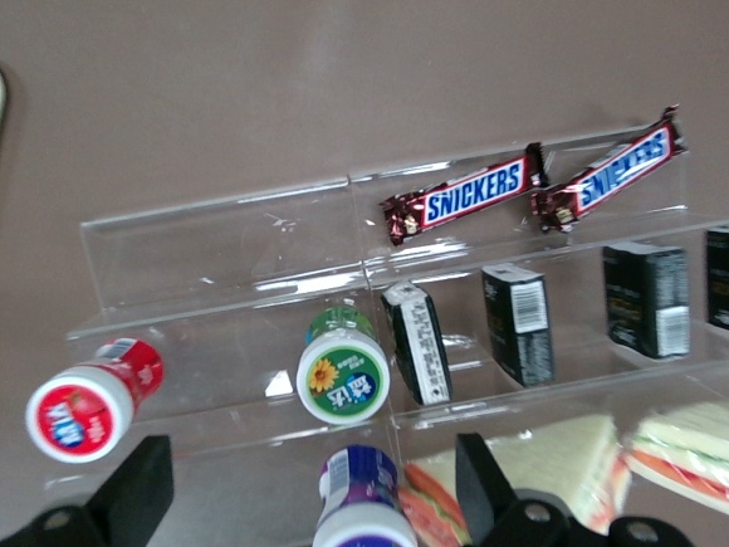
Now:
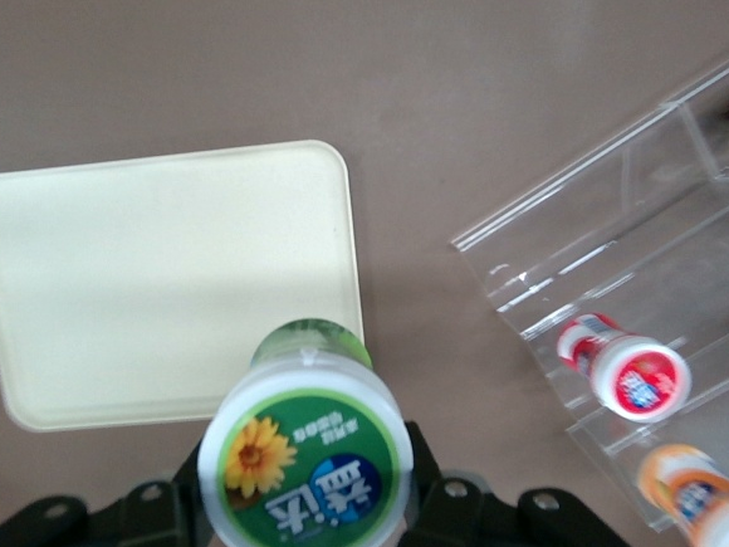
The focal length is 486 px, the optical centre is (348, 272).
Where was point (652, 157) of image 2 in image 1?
[324, 224]
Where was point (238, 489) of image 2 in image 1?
moved
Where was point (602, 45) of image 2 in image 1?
[313, 92]
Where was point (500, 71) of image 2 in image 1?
[205, 71]
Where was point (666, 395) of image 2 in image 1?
[96, 444]
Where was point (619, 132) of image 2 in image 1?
[300, 185]
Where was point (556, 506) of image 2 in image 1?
on the gripper
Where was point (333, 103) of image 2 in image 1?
[19, 24]
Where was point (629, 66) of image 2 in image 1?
[331, 124]
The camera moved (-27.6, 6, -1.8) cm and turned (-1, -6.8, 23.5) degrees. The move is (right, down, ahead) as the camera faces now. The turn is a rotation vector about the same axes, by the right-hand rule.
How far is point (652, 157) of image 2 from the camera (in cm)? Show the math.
In image 1: (324, 224)
Lens distortion: small
With the camera's turn undone = (324, 224) rotated by (1, 6.8, -23.5) degrees = (361, 218)
Shift in x = 361 - 652 = -291 px
Pixels from centre = 361 - 348 = 13 px
Depth = (focal length * move right - pixels from centre * move ahead) / shift = (486 * (-27.6) - 13 * (-1.8)) / (-291) = (-13413.6 - (-23.4)) / (-291) = -13390.2 / (-291) = 46.0 cm
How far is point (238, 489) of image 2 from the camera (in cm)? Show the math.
In image 1: it moved, so can't triangulate
Depth by eye ~ 11.9 cm
